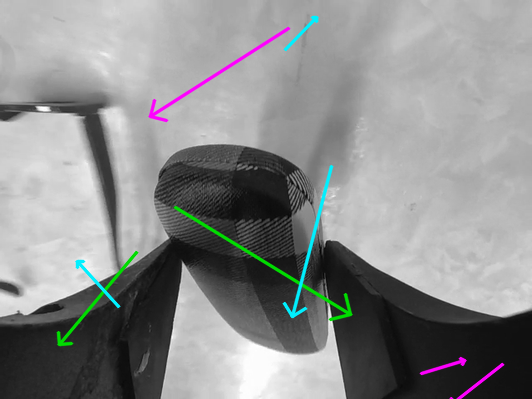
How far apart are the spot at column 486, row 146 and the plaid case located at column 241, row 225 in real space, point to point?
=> Roughly 17 centimeters in a straight line.
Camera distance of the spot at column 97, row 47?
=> I'd say 20 centimeters.
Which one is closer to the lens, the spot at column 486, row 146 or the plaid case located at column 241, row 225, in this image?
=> Looks like the plaid case located at column 241, row 225.
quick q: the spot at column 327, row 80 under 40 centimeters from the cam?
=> yes
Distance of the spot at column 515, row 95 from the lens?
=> The camera is 18 centimeters from the spot at column 515, row 95.
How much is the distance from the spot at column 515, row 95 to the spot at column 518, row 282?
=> Just about 13 centimeters.
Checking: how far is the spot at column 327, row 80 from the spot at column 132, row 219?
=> Estimated: 17 centimeters.
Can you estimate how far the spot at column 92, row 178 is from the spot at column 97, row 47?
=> Estimated: 9 centimeters.
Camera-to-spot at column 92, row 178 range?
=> I'd estimate 23 centimeters.
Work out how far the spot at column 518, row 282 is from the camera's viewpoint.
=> I'd estimate 22 centimeters.
